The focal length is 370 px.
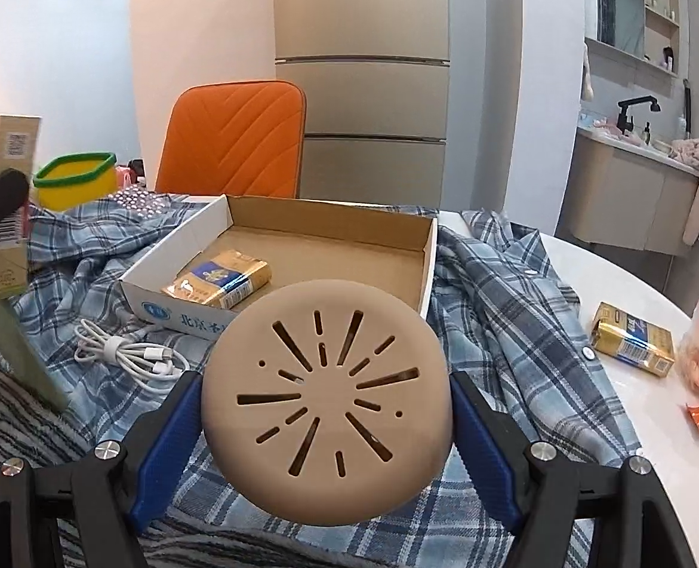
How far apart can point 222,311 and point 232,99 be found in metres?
0.493

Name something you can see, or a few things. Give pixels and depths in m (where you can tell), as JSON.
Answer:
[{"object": "cardboard tray", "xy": [326, 227], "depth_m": 0.392}, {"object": "tabletop", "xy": [679, 415]}, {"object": "plaid shirt", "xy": [505, 293], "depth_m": 0.275}, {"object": "beige perforated dome", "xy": [326, 401], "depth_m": 0.104}]

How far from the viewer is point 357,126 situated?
3.403 feet

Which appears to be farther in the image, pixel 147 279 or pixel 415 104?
pixel 415 104

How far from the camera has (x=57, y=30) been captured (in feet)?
5.382

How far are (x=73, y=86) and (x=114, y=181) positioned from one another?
284.4 cm

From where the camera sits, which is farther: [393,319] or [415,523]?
[415,523]

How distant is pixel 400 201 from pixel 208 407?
3.656 ft

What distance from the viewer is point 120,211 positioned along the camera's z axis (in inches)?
16.68

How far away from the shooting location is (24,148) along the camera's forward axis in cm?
10.2

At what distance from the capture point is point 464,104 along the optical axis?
1.425 m

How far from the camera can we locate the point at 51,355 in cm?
22.5

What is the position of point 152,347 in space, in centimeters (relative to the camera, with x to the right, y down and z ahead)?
(-14.1, 4.7, 23.5)

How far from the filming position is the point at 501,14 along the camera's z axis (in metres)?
1.003

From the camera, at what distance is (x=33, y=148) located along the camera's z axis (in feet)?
0.349

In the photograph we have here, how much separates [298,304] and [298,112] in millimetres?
493

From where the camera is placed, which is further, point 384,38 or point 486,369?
point 384,38

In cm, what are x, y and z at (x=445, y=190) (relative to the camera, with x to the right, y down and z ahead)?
(45.5, -43.6, 164.5)
